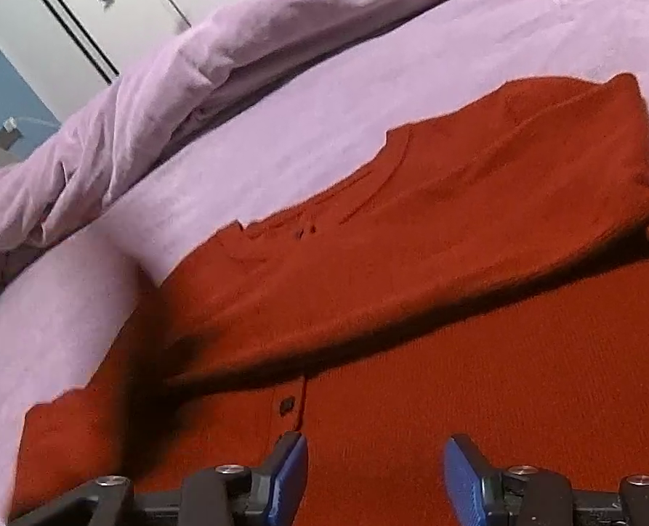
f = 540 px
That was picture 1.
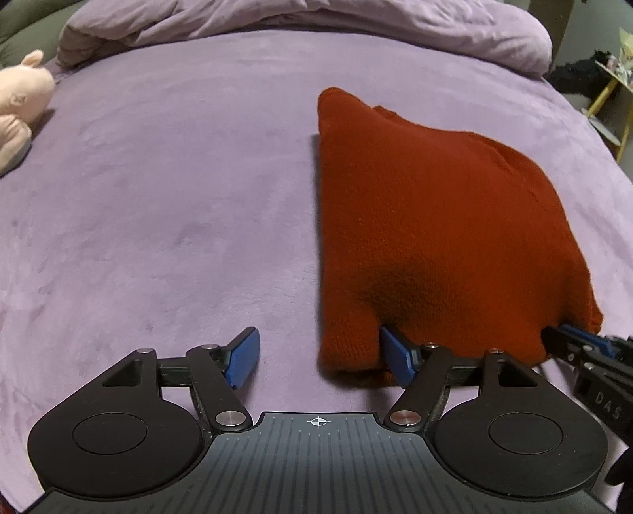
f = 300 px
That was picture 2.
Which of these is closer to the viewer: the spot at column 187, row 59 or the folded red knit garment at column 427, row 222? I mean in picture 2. the folded red knit garment at column 427, row 222
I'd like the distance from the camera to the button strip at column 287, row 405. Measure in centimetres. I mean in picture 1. 26.8 centimeters
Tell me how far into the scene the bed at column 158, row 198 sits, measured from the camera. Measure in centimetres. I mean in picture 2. 23.8 centimeters
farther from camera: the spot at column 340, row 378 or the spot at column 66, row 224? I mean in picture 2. the spot at column 66, row 224
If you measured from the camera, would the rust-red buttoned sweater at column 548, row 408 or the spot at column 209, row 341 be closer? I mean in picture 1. the rust-red buttoned sweater at column 548, row 408
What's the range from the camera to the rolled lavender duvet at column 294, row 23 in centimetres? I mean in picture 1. 78.9 centimeters
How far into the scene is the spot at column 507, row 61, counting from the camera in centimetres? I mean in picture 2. 55.7 centimeters
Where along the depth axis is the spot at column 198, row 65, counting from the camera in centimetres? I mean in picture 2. 43.7 centimeters
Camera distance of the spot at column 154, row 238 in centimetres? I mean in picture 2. 21.3 centimeters
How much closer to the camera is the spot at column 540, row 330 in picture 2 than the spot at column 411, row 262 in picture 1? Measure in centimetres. 14.2 centimeters
